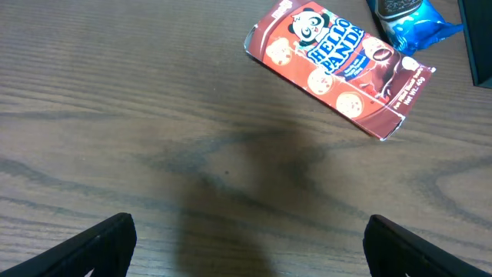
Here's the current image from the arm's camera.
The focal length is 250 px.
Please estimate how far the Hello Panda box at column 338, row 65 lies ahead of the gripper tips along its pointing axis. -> About 13.3 cm
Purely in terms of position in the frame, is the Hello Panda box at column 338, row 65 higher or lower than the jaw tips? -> Higher
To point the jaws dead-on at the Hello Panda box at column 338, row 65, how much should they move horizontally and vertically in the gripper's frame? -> Right 7.2 cm, up 3.7 cm
